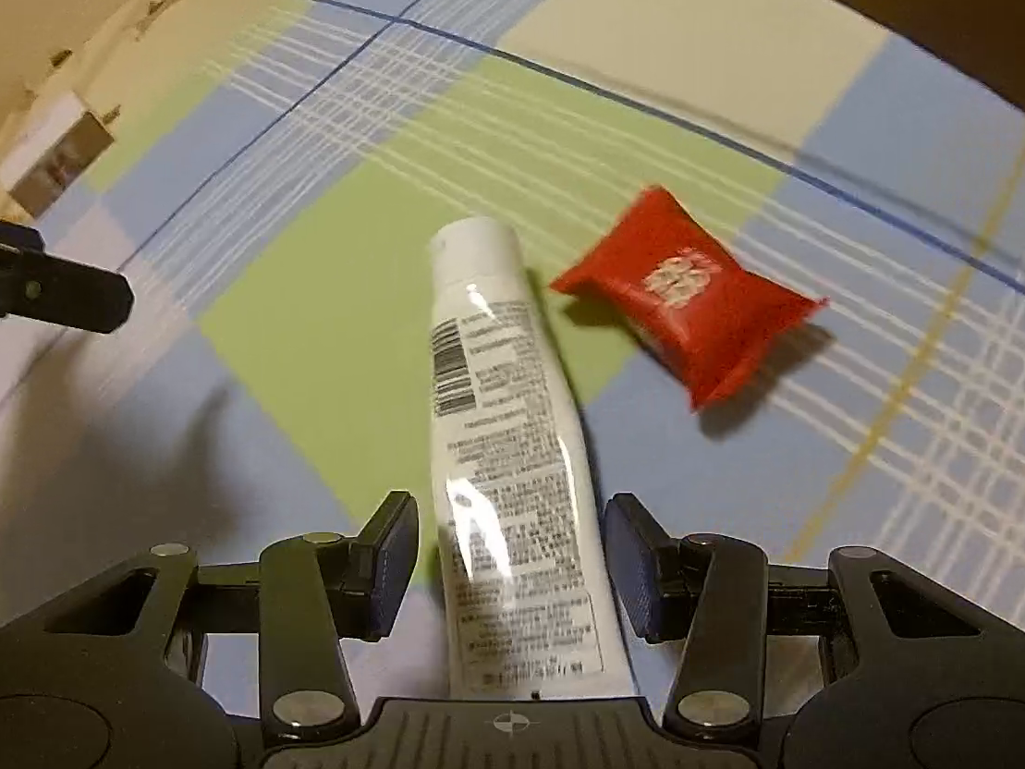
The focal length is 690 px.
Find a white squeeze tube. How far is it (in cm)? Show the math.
Position in the image: (503, 444)
Edges: (430, 467), (587, 453)
Apparent size = sqrt((587 - 430)^2 + (467 - 453)^2) = 158 px
Physical size: about 3.4 cm
Distance from the camera = focal length * physical size / apparent size = 690 * 3.4 / 158 = 14.8 cm
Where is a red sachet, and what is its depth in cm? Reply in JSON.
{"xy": [683, 296], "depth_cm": 17.2}
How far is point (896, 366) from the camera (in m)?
0.168
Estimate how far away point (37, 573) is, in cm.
21.7
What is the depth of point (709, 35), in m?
0.252
